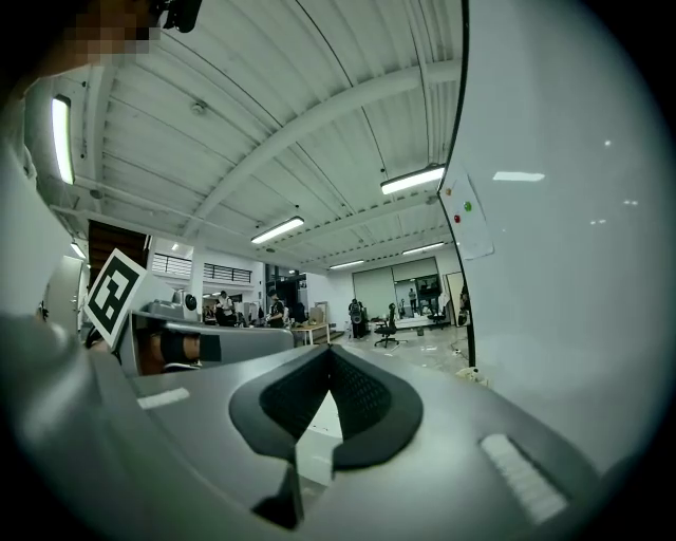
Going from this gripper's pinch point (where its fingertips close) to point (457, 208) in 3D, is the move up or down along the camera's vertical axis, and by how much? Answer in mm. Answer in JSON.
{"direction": "up", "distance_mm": 263}

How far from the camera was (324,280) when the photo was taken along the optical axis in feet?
18.109

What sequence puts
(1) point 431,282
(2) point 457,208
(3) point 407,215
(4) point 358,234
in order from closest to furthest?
(2) point 457,208, (3) point 407,215, (4) point 358,234, (1) point 431,282

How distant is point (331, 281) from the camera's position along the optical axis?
5.452 m

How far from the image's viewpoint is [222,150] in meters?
1.302

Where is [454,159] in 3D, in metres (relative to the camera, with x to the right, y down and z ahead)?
(0.381, -0.348, 0.384)

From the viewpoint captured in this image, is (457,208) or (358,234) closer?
(457,208)

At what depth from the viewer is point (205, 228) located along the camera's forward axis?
2735mm

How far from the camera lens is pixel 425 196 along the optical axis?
241.9 cm

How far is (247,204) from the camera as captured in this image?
2314 mm

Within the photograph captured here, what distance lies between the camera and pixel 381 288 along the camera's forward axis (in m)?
5.081

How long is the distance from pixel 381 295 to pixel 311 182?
4.121 m

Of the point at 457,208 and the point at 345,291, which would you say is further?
the point at 345,291

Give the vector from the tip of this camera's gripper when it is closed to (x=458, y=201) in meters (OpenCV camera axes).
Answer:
(0.433, -0.281, 0.344)

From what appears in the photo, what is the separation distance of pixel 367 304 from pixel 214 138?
17.520 feet

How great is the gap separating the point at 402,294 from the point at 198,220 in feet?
18.656

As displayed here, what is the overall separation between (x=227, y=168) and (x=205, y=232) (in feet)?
6.812

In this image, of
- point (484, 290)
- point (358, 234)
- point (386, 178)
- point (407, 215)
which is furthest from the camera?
point (358, 234)

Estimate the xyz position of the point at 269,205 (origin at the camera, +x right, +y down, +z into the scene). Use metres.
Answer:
(-1.099, -1.019, 2.434)

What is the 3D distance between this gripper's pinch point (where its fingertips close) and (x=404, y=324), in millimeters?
5938

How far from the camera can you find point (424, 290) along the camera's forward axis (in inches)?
192.23

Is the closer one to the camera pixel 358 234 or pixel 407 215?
pixel 407 215

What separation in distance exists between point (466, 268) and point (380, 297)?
15.693 ft

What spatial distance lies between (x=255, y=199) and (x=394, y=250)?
387.6 cm

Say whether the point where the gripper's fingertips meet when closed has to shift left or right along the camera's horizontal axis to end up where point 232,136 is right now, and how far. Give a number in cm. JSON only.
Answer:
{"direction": "left", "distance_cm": 105.3}

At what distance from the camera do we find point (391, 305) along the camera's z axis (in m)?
4.277

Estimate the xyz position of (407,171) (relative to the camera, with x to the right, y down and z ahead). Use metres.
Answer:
(1.005, -1.351, 1.954)
